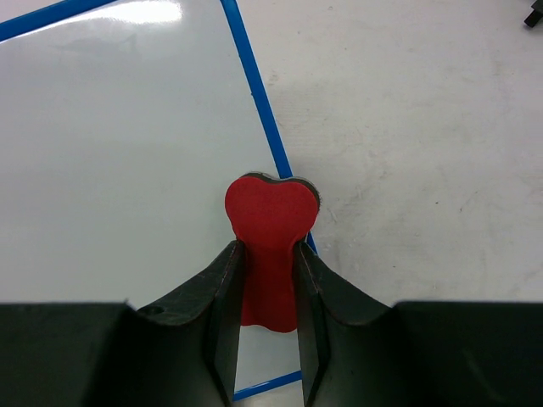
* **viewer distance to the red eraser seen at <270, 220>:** 13.7 centimeters.
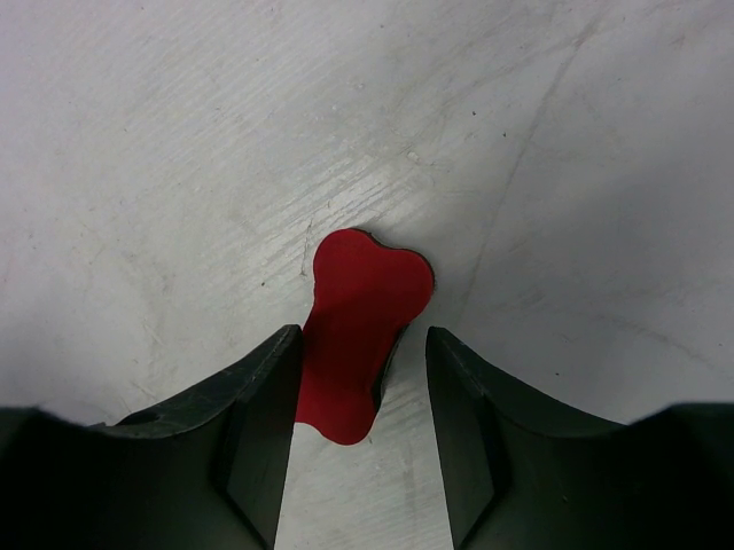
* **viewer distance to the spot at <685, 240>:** 13.9 centimeters.
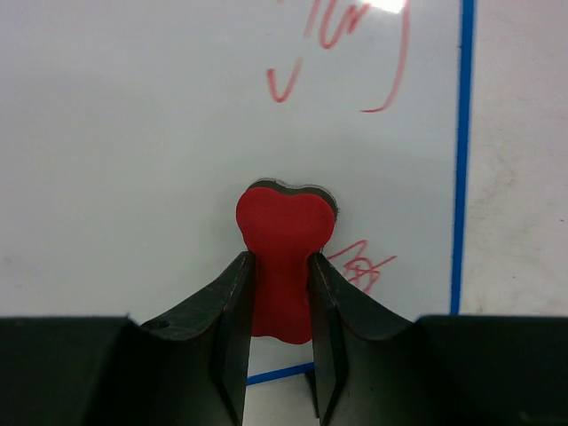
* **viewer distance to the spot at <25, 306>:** 15.5 centimeters.
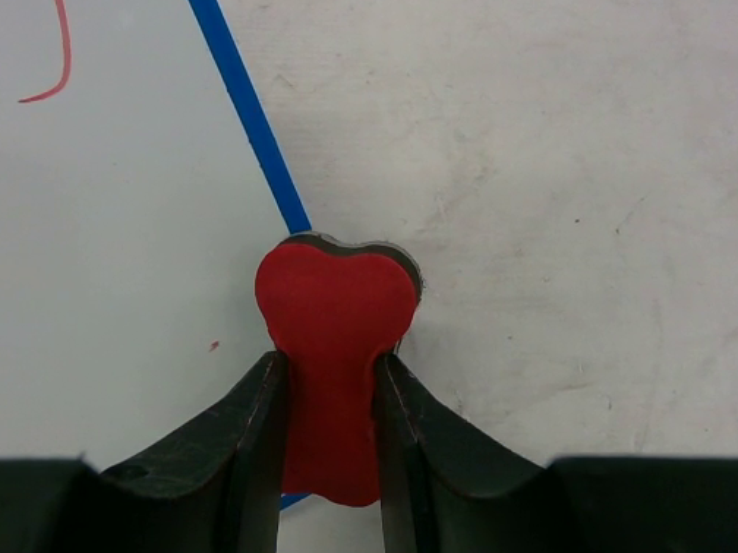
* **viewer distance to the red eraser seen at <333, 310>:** 13.4 centimeters.
